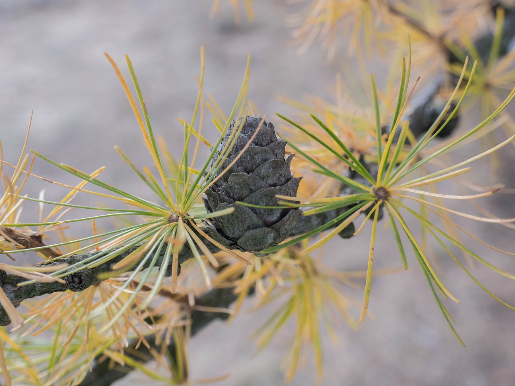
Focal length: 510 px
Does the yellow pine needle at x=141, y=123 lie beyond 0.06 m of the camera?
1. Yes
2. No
1. Yes
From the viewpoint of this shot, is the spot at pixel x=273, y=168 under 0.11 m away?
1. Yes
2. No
1. Yes
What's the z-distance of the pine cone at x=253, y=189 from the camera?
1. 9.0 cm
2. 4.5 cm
1. 9.0 cm
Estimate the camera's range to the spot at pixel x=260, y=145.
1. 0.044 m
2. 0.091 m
2. 0.091 m
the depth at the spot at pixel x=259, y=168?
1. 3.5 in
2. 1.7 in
1. 3.5 in
